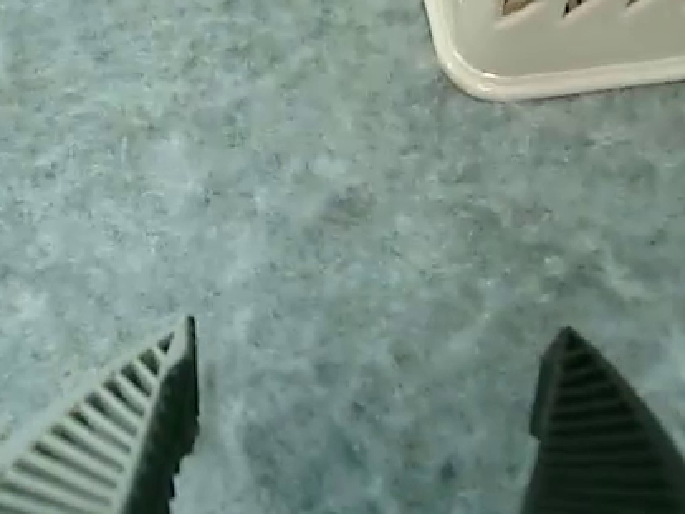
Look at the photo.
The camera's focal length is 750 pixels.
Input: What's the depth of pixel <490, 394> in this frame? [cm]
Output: 16.2 centimeters
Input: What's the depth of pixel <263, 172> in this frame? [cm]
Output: 18.2 centimeters
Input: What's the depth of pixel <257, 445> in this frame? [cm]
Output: 15.8 centimeters
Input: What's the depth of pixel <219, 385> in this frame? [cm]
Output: 16.2 centimeters
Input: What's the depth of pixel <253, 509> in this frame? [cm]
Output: 15.3 centimeters
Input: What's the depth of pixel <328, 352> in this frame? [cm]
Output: 16.5 centimeters
